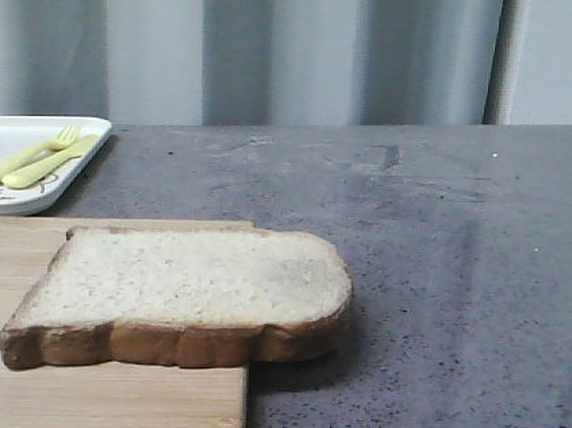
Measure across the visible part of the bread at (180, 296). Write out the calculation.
True span ~ 13.6 cm
Edges: (23, 298), (351, 295)
Span in pixels = sqrt((351 - 23)**2 + (298 - 295)**2) = 328 px
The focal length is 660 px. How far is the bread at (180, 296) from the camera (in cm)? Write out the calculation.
Distance = focal length * true span / span in pixels = 660 * 13.6 / 328 = 27.4 cm
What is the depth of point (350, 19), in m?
0.682
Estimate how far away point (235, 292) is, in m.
0.281
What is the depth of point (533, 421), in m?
0.256
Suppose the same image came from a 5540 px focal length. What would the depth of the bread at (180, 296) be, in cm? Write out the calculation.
Distance = focal length * true span / span in pixels = 5540 * 13.6 / 328 = 229.7 cm
